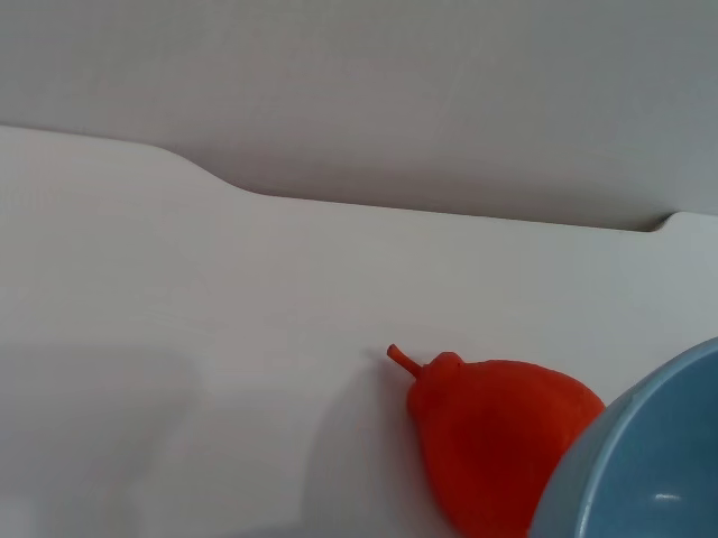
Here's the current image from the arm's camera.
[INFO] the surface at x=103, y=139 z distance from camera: 326mm
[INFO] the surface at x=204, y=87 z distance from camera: 315mm
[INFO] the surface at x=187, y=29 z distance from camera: 286mm
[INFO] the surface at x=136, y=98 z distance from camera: 310mm
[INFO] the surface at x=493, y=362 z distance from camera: 307mm
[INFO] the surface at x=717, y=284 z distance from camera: 494mm
